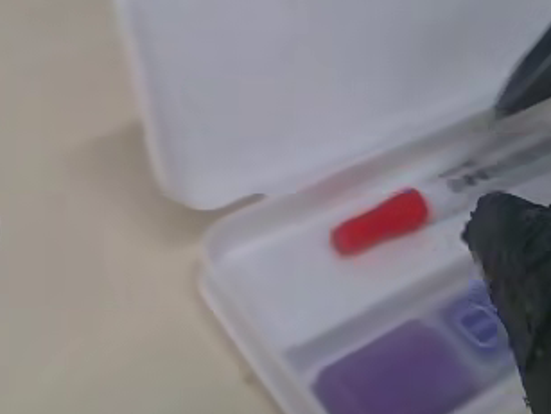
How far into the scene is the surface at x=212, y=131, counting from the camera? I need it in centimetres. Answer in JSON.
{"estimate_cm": 21.9}

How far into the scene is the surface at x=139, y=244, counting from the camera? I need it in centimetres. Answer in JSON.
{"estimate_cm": 23.3}

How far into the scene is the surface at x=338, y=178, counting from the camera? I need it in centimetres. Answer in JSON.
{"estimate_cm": 24.8}

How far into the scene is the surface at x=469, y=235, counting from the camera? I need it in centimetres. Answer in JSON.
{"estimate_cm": 11.3}

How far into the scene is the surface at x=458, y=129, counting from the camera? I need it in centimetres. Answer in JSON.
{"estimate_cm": 27.8}

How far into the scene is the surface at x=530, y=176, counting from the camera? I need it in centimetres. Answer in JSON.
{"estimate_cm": 27.2}

